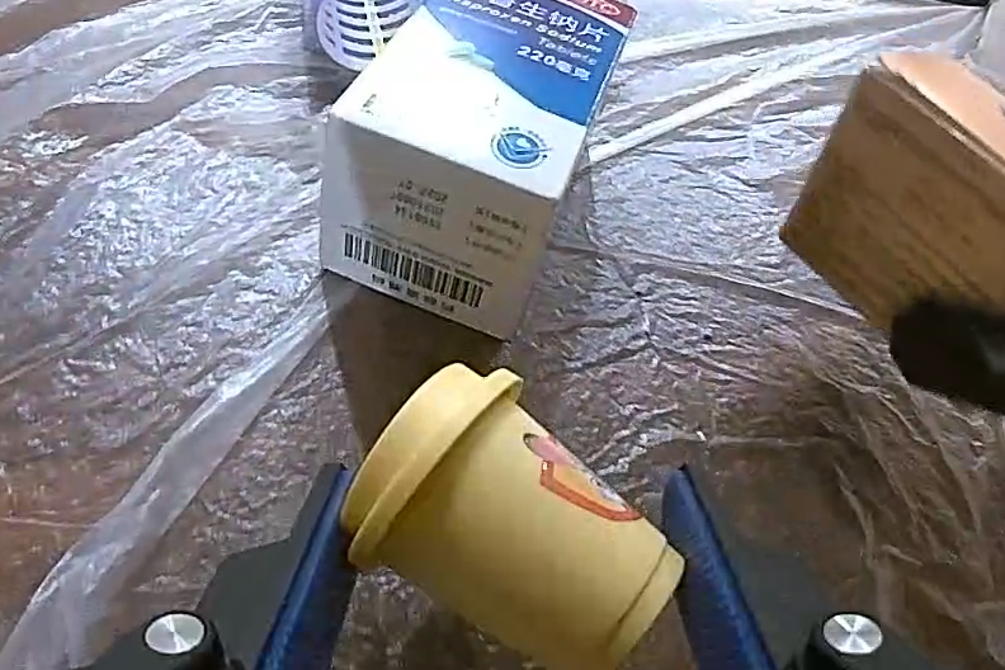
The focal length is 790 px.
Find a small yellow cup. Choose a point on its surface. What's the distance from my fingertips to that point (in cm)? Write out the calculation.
Where the fingertips would meet: pixel (505, 511), depth ≈ 13.1 cm
Small yellow cup: pixel (468, 496), depth ≈ 9.7 cm
Forward = object depth − fingertip depth = 9.7 − 13.1 = -3.4 cm
Right of the fingertips ≈ -0.5 cm
Down from the fingertips ≈ -1.1 cm
Straight-line distance = √(forward² + right² + down²) = √((-3.4)² + (-0.5)² + (-1.1)²) = 3.6 cm
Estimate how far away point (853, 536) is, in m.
0.151
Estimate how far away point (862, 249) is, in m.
0.145
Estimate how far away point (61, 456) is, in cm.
12.7
